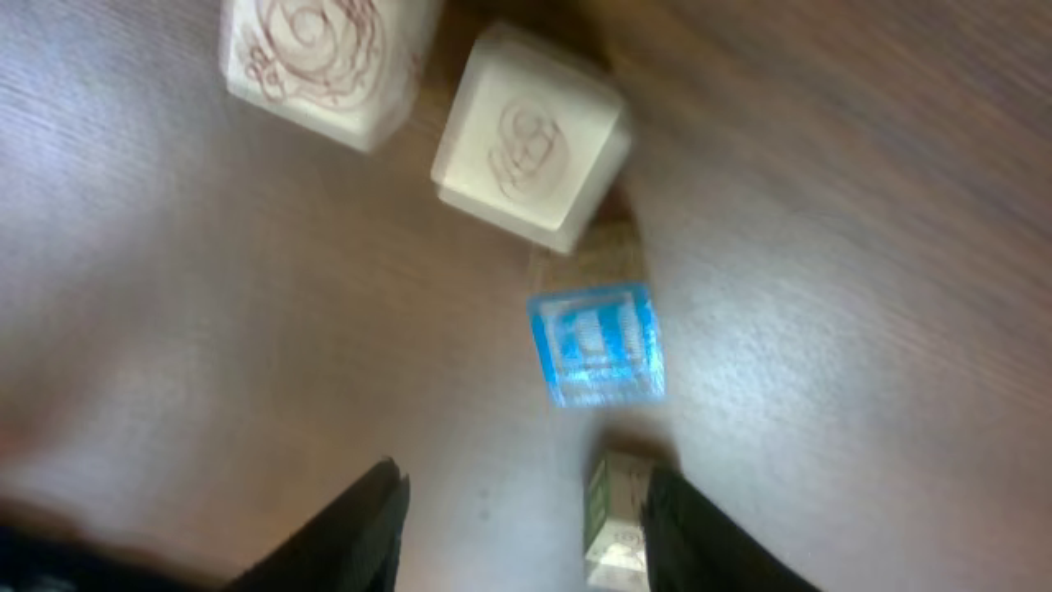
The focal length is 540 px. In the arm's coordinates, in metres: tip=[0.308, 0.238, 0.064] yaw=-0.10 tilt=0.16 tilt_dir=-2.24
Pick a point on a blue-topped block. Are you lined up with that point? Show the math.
Blue-topped block: at (597, 336)
Where the gripper would land: (536, 347)
Error right in the image: about 0.015 m
Error up in the image: about 0.004 m
Image right, in the arm's axes = (cos(yaw), sin(yaw)) = (cos(-0.10), sin(-0.10)) = (0.995, -0.100)
Image up, in the arm's axes = (-sin(yaw), cos(yaw)) = (0.100, 0.995)
Move = error right * image right + error up * image up = 0.015 * (0.995, -0.100) + 0.004 * (0.100, 0.995) = (0.015, 0.002) m
Target = tip + move = (0.308, 0.238) + (0.015, 0.002) = (0.323, 0.240) m
Length of the move = sqrt(0.015^2 + 0.002^2) = 0.015 m
Lined up (within 0.02 m)? 0.015 < 0.02, so yes
